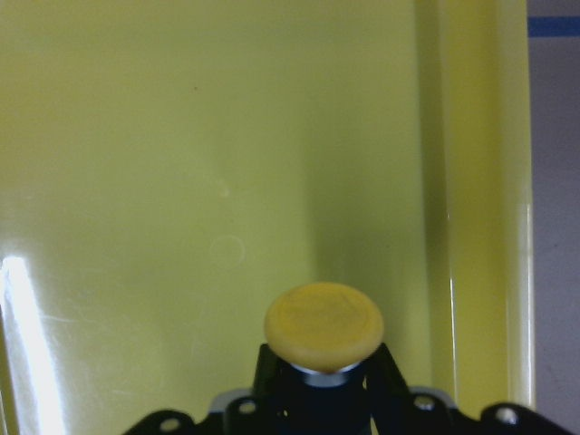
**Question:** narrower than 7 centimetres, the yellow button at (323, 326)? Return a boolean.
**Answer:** true

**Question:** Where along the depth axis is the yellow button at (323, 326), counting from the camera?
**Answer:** Estimated at 13.7 centimetres.

